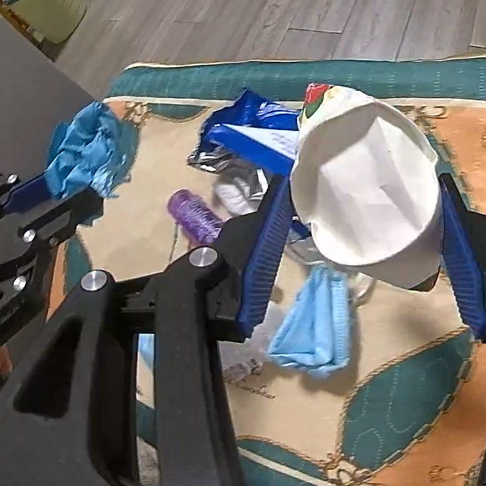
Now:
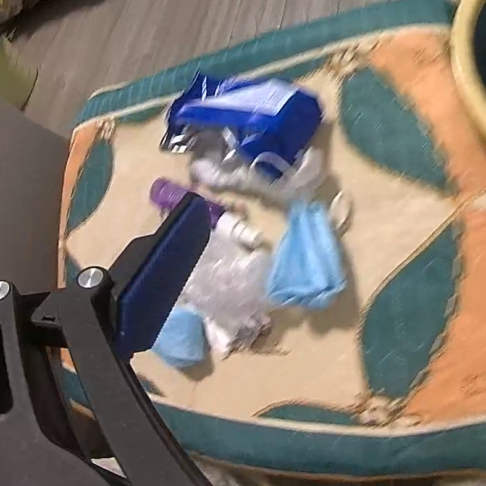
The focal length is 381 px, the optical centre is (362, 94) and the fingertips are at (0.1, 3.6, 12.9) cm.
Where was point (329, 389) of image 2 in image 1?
[304, 441]
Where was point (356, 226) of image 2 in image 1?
[374, 301]
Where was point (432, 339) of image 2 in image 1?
[417, 426]
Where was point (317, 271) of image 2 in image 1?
[323, 343]
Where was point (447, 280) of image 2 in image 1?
[450, 378]
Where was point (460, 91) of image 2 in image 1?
out of view
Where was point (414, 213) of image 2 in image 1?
[437, 307]
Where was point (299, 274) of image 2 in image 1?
[305, 341]
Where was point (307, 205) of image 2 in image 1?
[330, 273]
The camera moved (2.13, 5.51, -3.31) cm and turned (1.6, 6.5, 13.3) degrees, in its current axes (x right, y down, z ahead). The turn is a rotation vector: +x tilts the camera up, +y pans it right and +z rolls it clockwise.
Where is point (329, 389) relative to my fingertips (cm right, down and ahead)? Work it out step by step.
In image 1: (304, 441)
Lens distortion: too large to triangulate
Estimated depth ≈ 21.7 cm
Right of the camera ≈ -2.4 cm
Down from the camera ≈ 21.8 cm
From the fingertips = (right, down, depth) − fingertips = (-2.4, 21.8, 21.7) − (0.1, 3.6, 12.9) = (-2.5, 18.2, 8.8) cm
Would the fingertips close on that exact spot? no
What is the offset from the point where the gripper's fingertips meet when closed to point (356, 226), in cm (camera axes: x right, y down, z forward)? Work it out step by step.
In image 1: (374, 301)
Lens distortion: too large to triangulate
Estimated depth ≈ 27.9 cm
Right of the camera ≈ -0.5 cm
Down from the camera ≈ 10.1 cm
From the fingertips = (right, down, depth) − fingertips = (-0.5, 10.1, 27.9) − (0.1, 3.6, 12.9) = (-0.6, 6.5, 15.0) cm
Would the fingertips close on that exact spot? no
